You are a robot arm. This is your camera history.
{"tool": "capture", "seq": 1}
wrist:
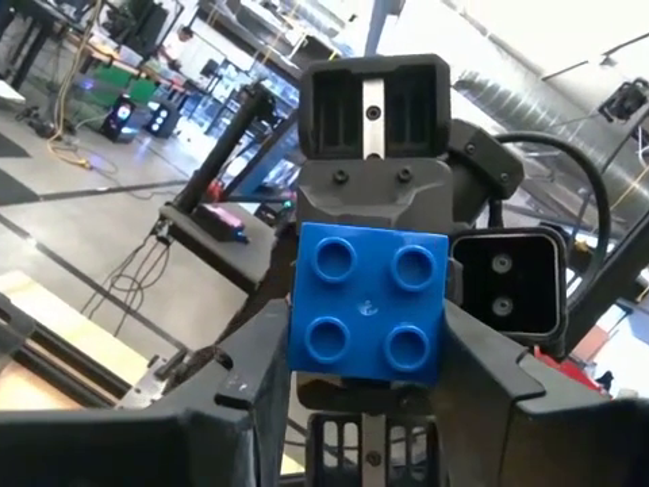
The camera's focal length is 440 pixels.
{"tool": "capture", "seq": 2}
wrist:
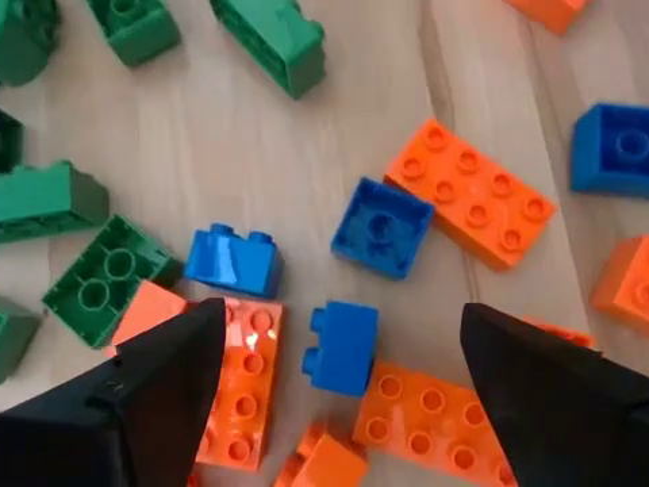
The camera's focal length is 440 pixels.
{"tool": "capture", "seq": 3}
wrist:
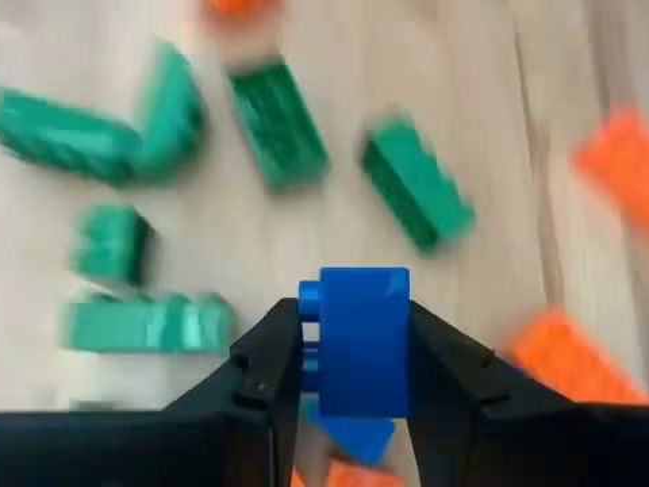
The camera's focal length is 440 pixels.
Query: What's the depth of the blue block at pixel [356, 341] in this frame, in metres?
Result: About 0.09 metres.
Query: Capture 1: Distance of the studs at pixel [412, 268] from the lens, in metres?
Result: About 0.09 metres.
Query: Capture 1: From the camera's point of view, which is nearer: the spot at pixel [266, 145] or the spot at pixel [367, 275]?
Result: The spot at pixel [367, 275].
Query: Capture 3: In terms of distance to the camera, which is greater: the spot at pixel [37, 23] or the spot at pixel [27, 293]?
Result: The spot at pixel [37, 23].
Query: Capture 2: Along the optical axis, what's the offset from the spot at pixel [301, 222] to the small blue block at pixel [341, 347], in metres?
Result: About -0.04 metres.
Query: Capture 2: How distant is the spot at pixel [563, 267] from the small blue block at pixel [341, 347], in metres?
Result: About 0.11 metres.
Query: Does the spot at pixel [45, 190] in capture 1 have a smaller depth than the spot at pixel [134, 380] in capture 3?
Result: No.
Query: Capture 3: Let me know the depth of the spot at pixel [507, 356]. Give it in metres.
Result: About 0.21 metres.
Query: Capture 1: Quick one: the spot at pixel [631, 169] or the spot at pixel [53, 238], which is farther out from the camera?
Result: The spot at pixel [631, 169].
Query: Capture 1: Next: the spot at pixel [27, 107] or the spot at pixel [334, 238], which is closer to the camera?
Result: The spot at pixel [334, 238].
